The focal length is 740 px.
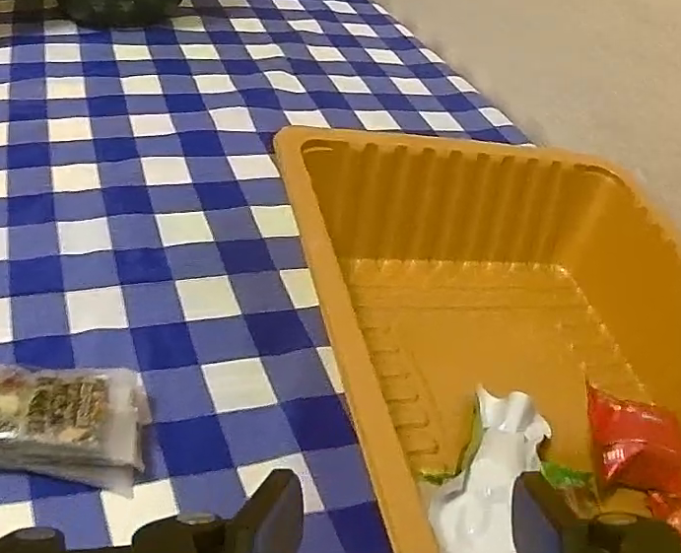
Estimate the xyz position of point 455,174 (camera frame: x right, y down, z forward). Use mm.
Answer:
(61, -55, 390)

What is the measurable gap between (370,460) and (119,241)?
20.9cm

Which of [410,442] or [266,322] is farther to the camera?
[266,322]

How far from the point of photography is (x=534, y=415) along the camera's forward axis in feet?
1.005

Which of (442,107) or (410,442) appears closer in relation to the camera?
(410,442)

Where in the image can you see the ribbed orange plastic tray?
(332,236)

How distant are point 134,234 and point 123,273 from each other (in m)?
0.031

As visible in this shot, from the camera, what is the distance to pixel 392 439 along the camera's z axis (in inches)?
8.89

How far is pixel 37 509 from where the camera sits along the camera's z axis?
0.247 m

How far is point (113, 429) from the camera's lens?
0.859 ft

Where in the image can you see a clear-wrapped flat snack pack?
(36, 419)

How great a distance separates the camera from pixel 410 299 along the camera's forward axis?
0.382 m

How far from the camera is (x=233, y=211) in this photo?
16.16 inches

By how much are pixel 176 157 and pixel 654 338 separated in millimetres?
296

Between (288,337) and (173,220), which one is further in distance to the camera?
(173,220)

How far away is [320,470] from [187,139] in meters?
0.253

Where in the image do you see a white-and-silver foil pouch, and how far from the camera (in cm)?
(490, 473), 26.9 cm

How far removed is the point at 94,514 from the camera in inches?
9.89

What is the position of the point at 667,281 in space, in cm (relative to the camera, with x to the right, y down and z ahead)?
(17.2, 0.2, 36.3)

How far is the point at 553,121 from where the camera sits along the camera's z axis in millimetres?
542
